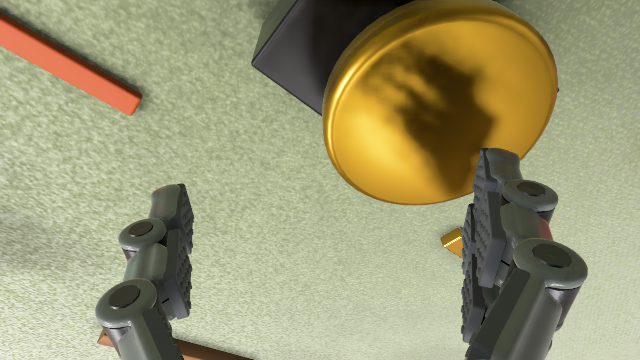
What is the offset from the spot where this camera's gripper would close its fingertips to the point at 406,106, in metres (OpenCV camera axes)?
(0.029, -0.035, -0.019)

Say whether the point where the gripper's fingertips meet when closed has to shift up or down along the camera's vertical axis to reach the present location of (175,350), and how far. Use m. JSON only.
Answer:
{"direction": "down", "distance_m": 0.032}

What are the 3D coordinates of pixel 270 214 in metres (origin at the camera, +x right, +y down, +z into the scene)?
(-0.045, 0.032, 0.313)

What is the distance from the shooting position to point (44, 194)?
28.9cm

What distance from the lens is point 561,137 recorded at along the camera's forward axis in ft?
0.860

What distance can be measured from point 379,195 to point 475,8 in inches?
3.24

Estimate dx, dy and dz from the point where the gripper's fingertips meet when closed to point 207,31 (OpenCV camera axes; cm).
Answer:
(-7.0, -9.6, 5.7)

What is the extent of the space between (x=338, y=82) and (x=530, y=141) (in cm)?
8.3

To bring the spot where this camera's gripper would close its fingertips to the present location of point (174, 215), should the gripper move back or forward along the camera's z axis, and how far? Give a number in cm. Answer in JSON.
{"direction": "back", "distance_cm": 2.2}

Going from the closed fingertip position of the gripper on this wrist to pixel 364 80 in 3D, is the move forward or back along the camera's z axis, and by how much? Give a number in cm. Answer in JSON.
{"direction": "back", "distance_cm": 2.6}

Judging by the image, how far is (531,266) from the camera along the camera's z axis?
0.256 ft

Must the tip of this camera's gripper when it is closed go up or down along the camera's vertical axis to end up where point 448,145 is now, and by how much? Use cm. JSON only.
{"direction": "up", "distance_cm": 2.2}

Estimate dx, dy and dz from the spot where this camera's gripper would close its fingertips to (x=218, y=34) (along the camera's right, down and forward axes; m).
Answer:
(-0.064, -0.095, 0.059)

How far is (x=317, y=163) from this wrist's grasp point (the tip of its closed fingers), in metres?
0.130

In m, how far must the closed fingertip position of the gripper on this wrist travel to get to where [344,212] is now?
0.171

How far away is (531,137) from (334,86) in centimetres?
8.3

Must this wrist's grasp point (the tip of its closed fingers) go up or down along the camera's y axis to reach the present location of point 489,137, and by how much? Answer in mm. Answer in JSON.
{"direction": "up", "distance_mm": 25}

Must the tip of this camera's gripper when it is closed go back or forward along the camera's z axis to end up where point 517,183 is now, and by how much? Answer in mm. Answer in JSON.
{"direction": "back", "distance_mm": 38}

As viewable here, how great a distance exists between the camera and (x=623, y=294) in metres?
0.430

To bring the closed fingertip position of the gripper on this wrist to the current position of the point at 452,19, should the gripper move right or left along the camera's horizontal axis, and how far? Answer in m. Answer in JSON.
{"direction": "right", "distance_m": 0.038}
